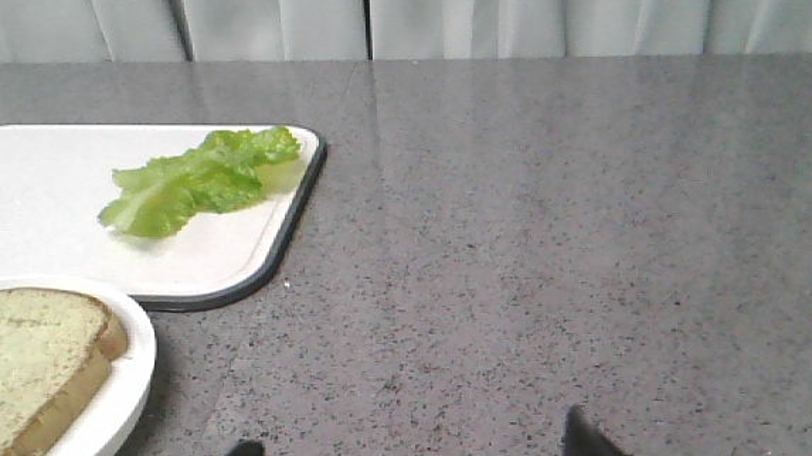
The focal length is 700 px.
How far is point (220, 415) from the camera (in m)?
0.33
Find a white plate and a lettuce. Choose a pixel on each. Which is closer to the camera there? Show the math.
White plate: at (106, 421), depth ≈ 32.0 cm
Lettuce: at (214, 177), depth ≈ 48.0 cm
Compare the depths: 32.0 < 48.0
Answer: white plate
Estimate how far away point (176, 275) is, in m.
0.42
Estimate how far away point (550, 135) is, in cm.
56.3
